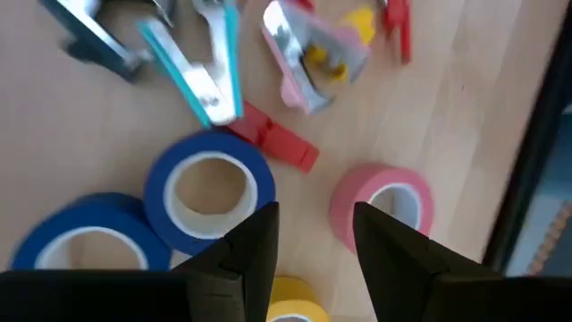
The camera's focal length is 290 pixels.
Operator: Compared with the surface at 211,60, is the surface at 380,166 farther from the camera? (yes/no)
Robot: Yes.
Operator: Measure how far the surface at 211,60 and the surface at 284,159 are from each other. Reply in plain English.
Robot: Close to 6.6 centimetres.
Operator: What distance separates the surface at 380,166 from the surface at 295,241? Reply in plain English.
Robot: Around 7.1 centimetres.
Operator: Need the farther of the surface at 496,135 and the surface at 284,159 from the camera. Reply in plain English.
Robot: It would be the surface at 496,135.
